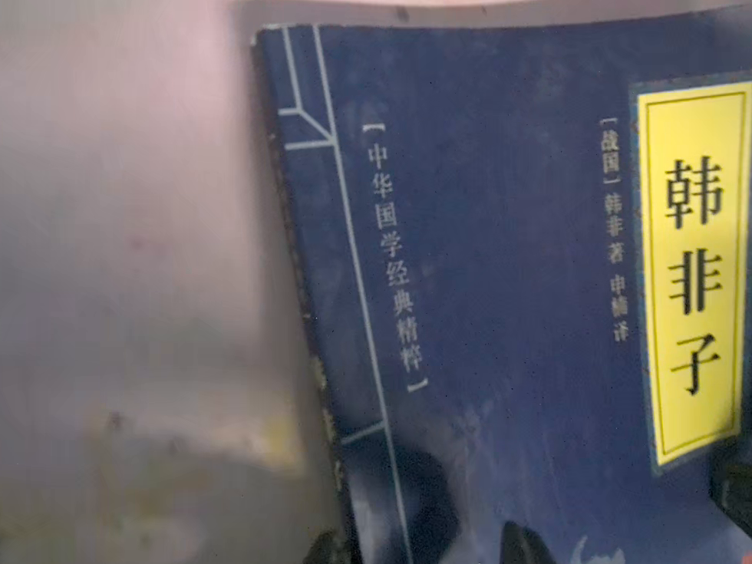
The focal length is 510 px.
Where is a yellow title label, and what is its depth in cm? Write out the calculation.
Position in the image: (697, 124)
Edge pixels: (696, 87), (696, 448)
Size in the image = 448 − 87 = 361 px
Actual size ≈ 9.4 cm
Depth = focal length × actual size / size in the image = 510 × 9.4 / 361 = 13.3 cm
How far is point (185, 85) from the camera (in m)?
0.09
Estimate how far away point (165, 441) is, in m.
0.09
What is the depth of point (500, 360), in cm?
11.4
